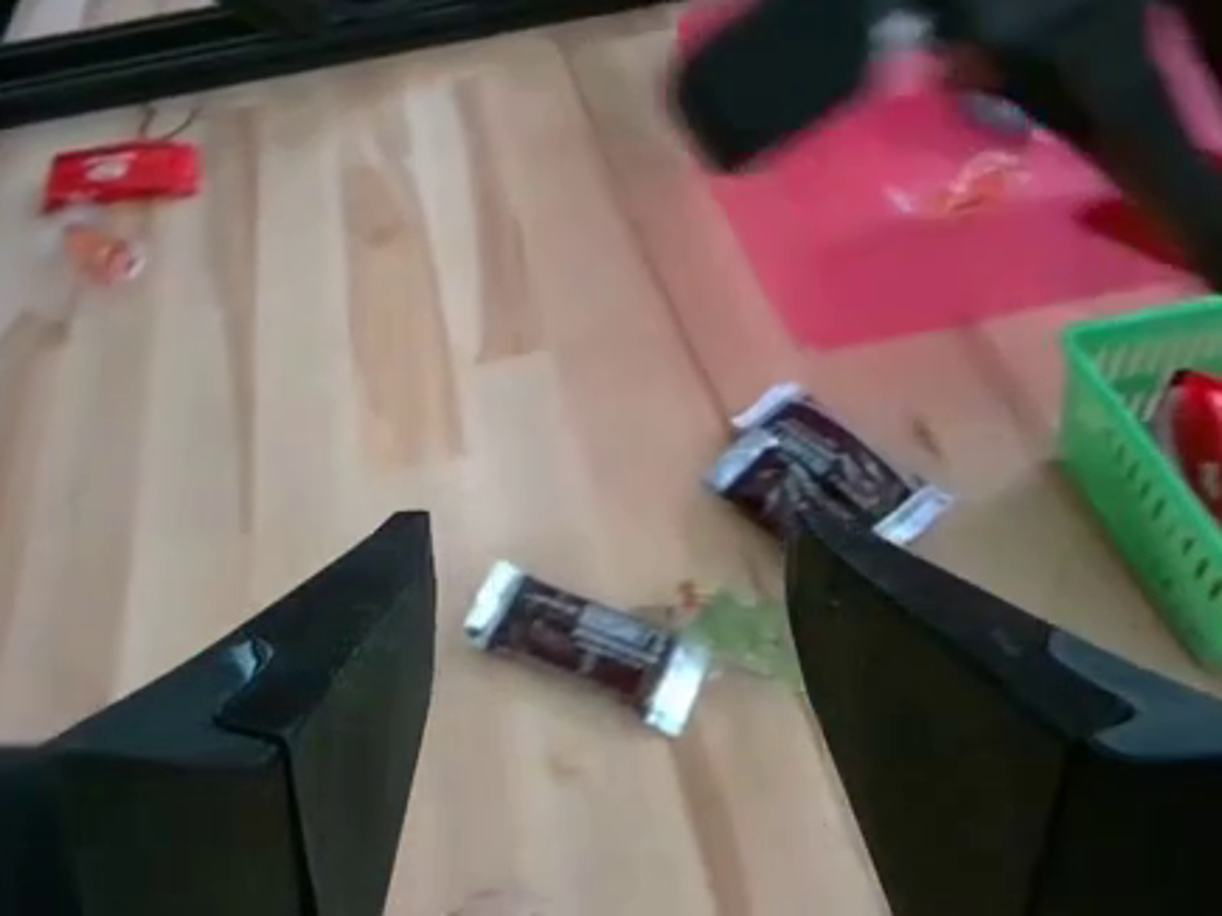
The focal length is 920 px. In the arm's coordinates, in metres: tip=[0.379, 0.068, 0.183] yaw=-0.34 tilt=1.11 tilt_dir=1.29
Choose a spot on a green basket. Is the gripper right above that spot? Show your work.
Green basket: at (1212, 335)
Spot straight below the gripper: below the image
Gap right in the image ≈ 0.199 m
Gap up in the image ≈ 0.167 m
Image right, in the arm's axes = (cos(yaw), sin(yaw)) = (cos(-0.34), sin(-0.34)) = (0.943, -0.333)
Image up, in the arm's axes = (-sin(yaw), cos(yaw)) = (0.333, 0.943)
Move = gap right × image right + gap up × image up = 0.199 × (0.943, -0.333) + 0.167 × (0.333, 0.943) = (0.243, 0.091) m
Goal = tip + move = (0.379, 0.068) + (0.243, 0.091) = (0.622, 0.159) m
Distance to move = √(0.243² + 0.091²) = 0.259 m
Lined up (within 0.02 m)? 0.259 ≥ 0.02, so no
